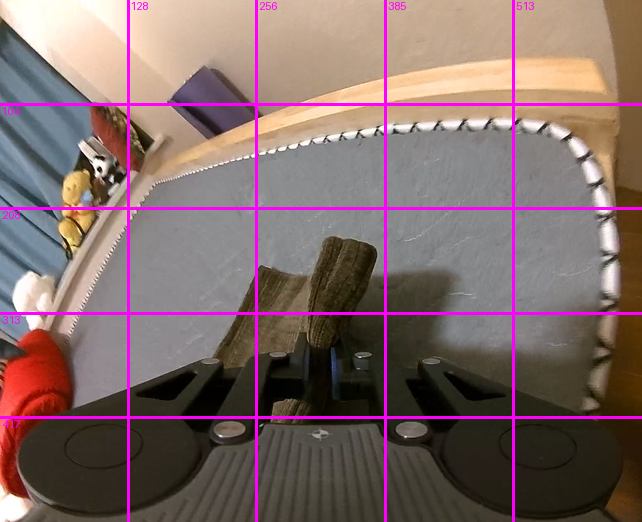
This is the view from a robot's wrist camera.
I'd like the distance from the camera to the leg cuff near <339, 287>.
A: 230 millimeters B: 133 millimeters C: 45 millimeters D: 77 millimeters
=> B
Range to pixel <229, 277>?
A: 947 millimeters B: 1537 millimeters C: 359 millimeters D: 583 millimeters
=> C
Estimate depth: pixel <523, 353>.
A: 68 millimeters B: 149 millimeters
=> B
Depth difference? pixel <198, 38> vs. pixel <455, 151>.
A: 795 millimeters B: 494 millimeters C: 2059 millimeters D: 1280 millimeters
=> B
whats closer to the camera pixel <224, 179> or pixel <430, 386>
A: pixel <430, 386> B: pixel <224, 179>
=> A
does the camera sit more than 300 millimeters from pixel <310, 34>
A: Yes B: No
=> A
